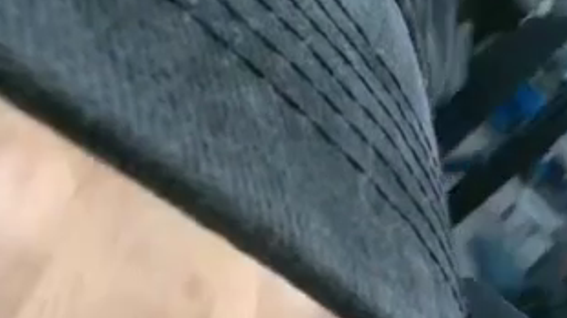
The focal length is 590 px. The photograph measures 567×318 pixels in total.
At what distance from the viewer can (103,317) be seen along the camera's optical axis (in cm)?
46.5

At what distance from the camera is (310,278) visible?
0.063m

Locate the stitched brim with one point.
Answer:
[244,95]

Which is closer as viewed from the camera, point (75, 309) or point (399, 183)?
point (399, 183)

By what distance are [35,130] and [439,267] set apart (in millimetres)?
549

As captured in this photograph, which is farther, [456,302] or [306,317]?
[306,317]

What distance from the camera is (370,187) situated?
0.074 metres

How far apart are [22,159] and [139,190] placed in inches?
4.52

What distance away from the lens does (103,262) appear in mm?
508

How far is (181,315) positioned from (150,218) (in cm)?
11.1

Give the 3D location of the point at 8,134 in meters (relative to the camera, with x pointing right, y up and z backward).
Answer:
(-0.229, 0.020, -0.544)

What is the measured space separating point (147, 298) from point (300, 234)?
1.557 ft

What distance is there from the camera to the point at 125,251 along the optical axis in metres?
0.533

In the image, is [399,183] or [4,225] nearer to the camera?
[399,183]

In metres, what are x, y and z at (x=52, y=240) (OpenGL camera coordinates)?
(-0.176, -0.064, -0.487)

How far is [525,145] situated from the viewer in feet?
2.353

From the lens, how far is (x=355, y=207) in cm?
7.0

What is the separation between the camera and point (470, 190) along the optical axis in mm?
752
